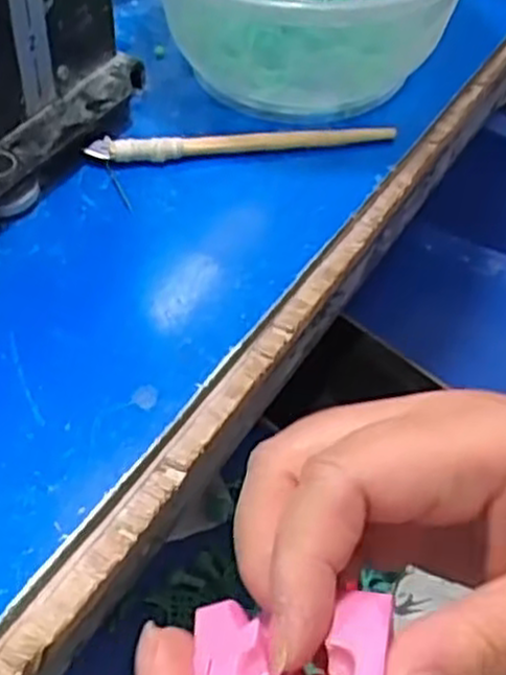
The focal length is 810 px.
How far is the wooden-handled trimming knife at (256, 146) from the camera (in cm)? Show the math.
Opposite edges: (83, 151), (391, 140)
True span across the view ≈ 11.4 cm
Apparent span = √((391 − 83)² + (151 − 140)²) = 308 px
Depth = focal length × true span / apparent span = 810 × 11.4 / 308 = 30.0 cm
